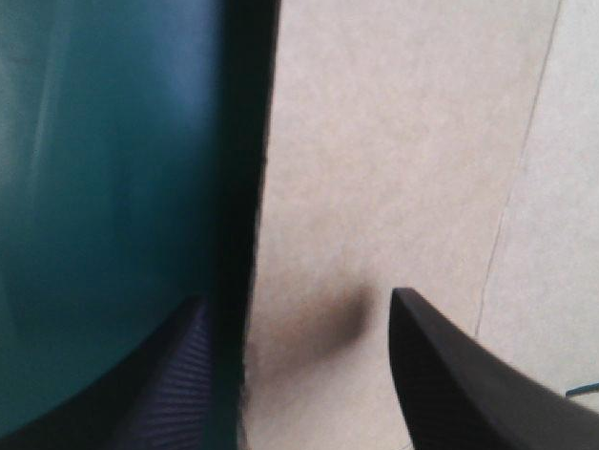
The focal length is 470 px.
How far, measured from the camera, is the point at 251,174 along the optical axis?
0.124 metres

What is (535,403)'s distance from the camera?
0.071 m

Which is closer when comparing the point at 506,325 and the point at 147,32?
the point at 147,32

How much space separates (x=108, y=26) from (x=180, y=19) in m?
0.015

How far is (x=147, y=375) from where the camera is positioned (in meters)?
0.082

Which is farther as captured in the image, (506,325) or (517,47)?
(506,325)

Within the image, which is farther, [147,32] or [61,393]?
[61,393]

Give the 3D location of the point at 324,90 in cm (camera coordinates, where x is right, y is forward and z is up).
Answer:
(0.6, 11.0, 3.2)

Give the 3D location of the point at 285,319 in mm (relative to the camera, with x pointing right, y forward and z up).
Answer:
(-4, 126, -25)

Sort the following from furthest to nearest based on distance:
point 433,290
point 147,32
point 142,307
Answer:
point 433,290, point 142,307, point 147,32

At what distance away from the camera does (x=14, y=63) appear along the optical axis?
0.098m

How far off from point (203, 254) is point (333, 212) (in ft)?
0.122

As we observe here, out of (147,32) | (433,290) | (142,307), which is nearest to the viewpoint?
(147,32)

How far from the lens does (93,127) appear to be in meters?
0.107

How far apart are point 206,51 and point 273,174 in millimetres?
33

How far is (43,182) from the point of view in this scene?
0.108m

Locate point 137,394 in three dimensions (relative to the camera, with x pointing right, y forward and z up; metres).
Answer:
(-0.025, 0.076, -0.026)

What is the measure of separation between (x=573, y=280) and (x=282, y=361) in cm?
13.3

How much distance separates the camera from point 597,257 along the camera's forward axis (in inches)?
7.66

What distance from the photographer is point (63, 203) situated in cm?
11.1

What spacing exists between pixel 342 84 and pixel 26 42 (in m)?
0.069

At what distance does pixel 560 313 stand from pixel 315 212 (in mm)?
138

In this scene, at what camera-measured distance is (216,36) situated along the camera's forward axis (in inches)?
4.27
